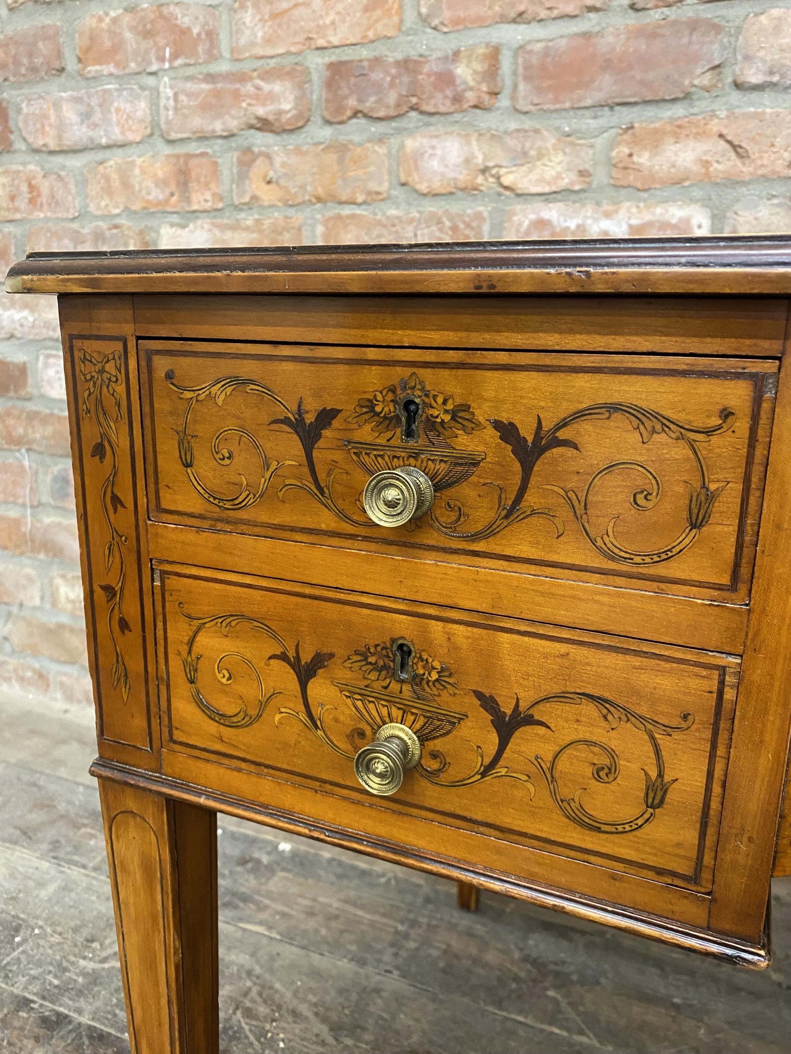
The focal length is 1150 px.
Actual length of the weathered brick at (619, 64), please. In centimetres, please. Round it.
19 centimetres.

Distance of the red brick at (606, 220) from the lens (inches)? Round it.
43 inches.

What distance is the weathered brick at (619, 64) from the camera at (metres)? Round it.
1.05 metres.

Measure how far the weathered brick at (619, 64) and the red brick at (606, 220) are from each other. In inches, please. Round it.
5 inches.

